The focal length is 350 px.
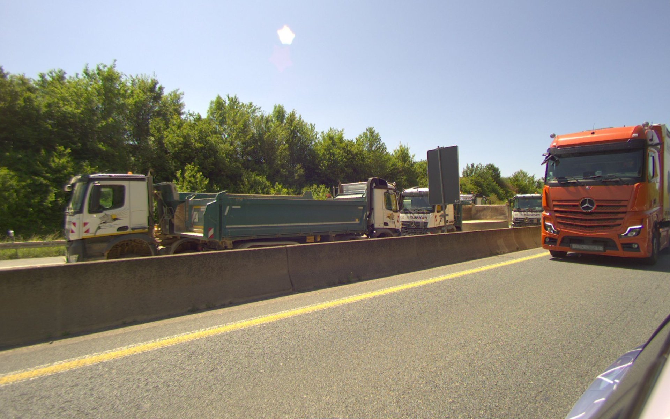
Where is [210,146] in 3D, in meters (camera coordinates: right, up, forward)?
(-10.87, 5.16, 31.28)

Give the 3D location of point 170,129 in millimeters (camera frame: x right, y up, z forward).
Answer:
(-14100, 6423, 30495)

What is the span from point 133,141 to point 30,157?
9623 millimetres

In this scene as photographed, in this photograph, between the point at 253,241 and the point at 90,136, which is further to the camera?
the point at 90,136

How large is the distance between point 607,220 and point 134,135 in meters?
34.0

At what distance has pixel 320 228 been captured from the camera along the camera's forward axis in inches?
463

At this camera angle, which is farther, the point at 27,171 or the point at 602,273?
the point at 27,171

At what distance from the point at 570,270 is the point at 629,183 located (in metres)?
2.91

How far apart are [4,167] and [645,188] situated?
1207 inches

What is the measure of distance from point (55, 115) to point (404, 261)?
2904cm

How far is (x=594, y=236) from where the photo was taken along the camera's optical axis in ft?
31.1

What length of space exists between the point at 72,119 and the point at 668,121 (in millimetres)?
33570

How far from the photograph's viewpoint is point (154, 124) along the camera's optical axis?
30.0 metres

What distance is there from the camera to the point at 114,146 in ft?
101

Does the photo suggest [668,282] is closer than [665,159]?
Yes

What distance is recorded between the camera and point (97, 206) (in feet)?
31.8

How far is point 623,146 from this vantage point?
9.19 meters

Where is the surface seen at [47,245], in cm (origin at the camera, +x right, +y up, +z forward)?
(-1476, -204, 1806)

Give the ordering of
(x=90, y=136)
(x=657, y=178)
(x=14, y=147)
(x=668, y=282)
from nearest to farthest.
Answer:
(x=668, y=282), (x=657, y=178), (x=14, y=147), (x=90, y=136)

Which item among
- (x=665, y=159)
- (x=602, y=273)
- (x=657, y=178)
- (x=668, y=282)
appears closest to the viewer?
(x=668, y=282)

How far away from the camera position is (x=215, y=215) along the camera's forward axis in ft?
30.7

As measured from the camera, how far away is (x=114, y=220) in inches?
403

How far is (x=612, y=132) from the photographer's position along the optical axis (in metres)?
9.42
